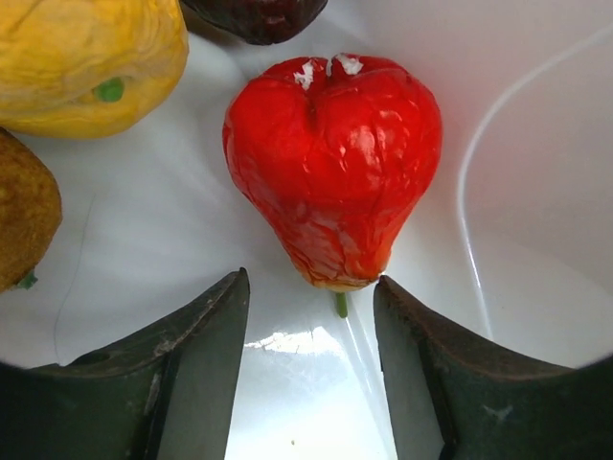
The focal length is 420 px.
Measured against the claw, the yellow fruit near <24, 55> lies left.
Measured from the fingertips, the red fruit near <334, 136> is 0.068 m away.
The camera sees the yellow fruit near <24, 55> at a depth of 0.076 m.
